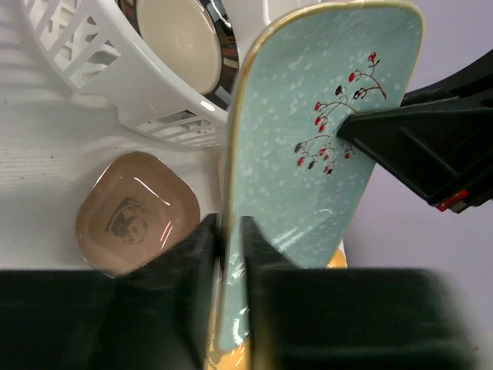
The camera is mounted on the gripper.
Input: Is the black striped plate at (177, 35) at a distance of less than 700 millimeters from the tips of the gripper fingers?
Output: Yes.
